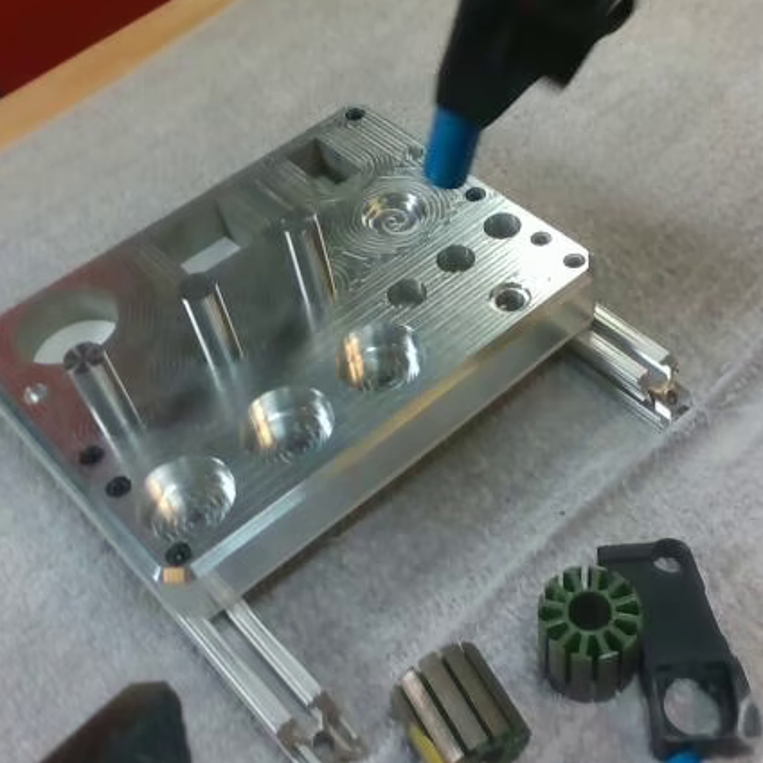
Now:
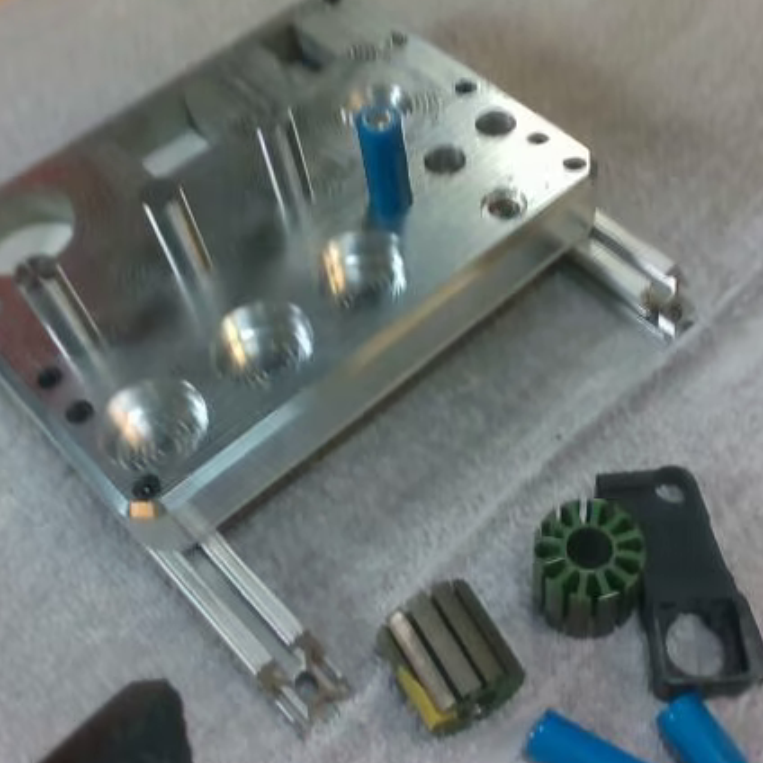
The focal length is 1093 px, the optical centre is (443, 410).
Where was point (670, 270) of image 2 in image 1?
[665, 359]
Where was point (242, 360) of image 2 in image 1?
[268, 441]
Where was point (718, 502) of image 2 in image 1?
[714, 574]
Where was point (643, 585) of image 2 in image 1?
[642, 650]
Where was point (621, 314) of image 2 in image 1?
[621, 399]
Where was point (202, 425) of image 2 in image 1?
[230, 499]
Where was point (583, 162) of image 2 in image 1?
[583, 259]
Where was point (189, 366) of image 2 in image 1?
[220, 445]
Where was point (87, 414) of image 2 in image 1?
[125, 489]
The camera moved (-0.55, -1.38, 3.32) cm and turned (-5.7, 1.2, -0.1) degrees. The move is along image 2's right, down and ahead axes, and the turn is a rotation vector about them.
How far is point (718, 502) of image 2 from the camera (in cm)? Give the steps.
Same point in image 1: (714, 574)
Lens distortion: small
Corrected for the turn = (714, 574) rotated by (5.7, -1.2, 0.1) degrees = (687, 464)
Parallax in y = 464 - 502 = -38 px
Pixels from centre = 464 - 410 = 54 px
Depth = (focal length * move down - pixels from centre * move ahead) / parallax = (1093 * (-1.38) - 54 * 3.32) / (-38) = (-1508.34 - 179.28) / (-38) = -1687.62 / (-38) = 44.4 cm
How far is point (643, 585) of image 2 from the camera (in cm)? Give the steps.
Same point in image 1: (642, 650)
Lens distortion: small
Corrected for the turn = (642, 650) rotated by (5.7, -1.2, 0.1) degrees = (615, 538)
Parallax in y = 538 - 585 = -47 px
Pixels from centre = 538 - 410 = 128 px
Depth = (focal length * move down - pixels from centre * move ahead) / parallax = (1093 * (-1.38) - 128 * 3.32) / (-47) = (-1508.34 - 424.96) / (-47) = -1933.3 / (-47) = 41.1 cm
